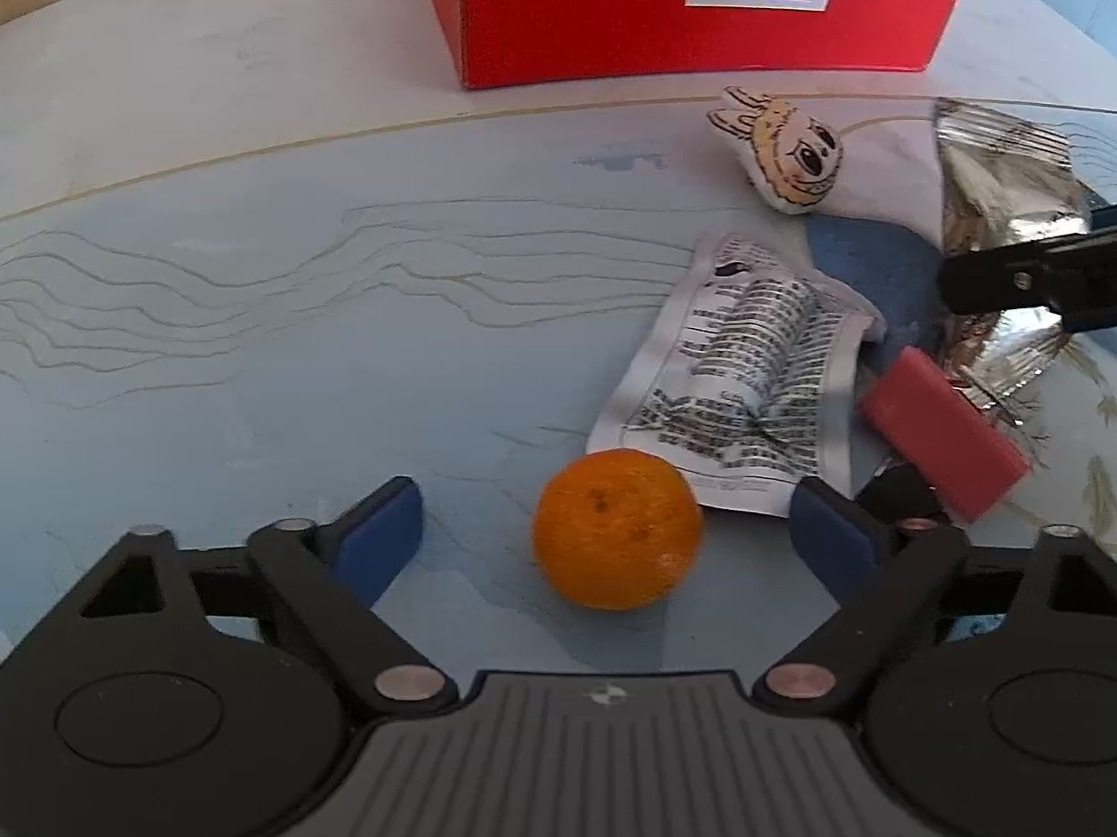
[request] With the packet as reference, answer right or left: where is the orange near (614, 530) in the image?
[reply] left
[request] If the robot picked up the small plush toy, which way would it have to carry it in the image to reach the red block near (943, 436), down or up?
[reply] down
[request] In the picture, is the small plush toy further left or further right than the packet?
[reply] left
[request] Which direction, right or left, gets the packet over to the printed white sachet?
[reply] left
